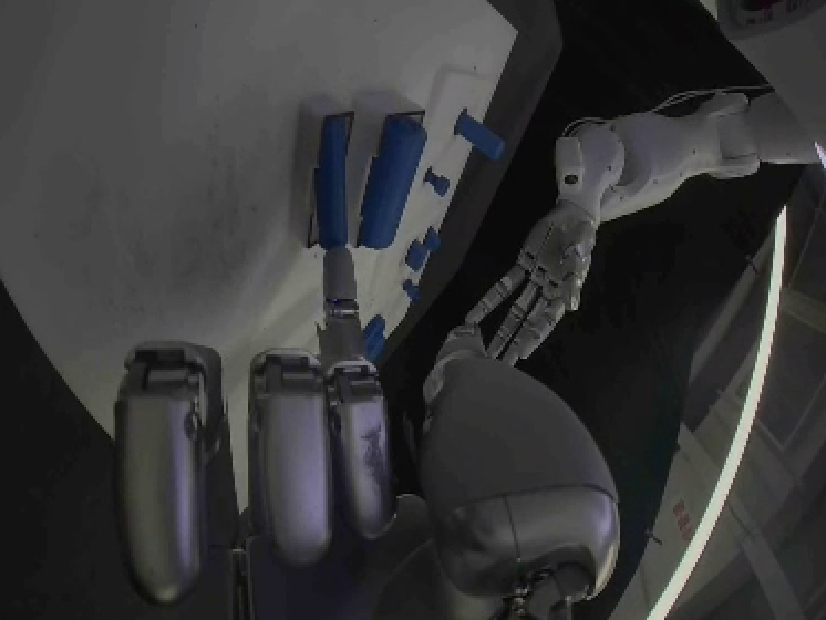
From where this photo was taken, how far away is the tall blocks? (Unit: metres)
0.149 m
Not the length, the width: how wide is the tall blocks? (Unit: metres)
0.023 m
